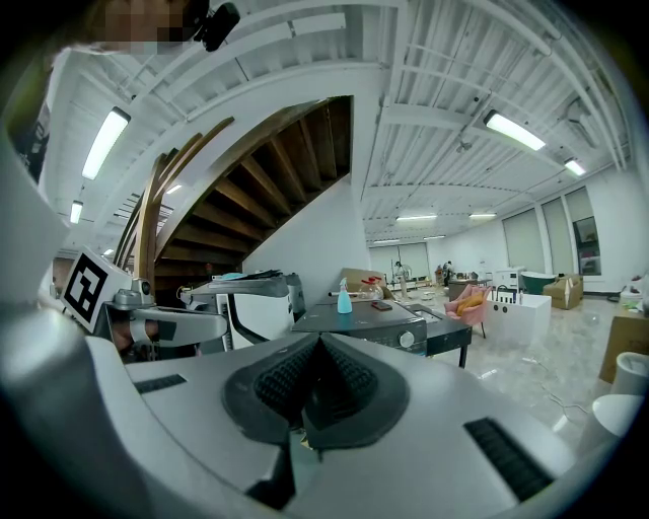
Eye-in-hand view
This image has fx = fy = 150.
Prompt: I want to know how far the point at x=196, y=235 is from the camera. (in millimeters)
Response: ~1222 millimeters

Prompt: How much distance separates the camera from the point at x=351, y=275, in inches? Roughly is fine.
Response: ~81 inches

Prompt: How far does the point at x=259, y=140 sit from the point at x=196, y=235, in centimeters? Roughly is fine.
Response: ~106 centimeters

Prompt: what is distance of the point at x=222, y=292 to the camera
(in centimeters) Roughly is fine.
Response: ~79 centimeters

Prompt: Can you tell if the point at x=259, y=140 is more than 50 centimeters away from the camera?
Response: yes

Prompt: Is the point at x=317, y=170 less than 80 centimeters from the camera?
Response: no

